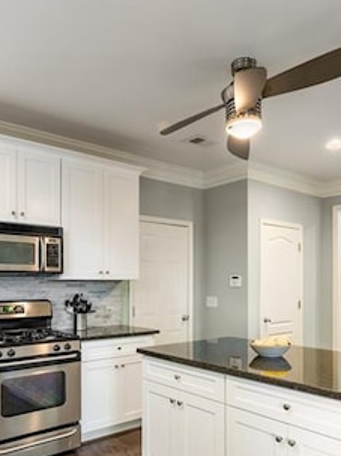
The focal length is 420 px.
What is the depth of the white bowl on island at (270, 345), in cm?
241.0
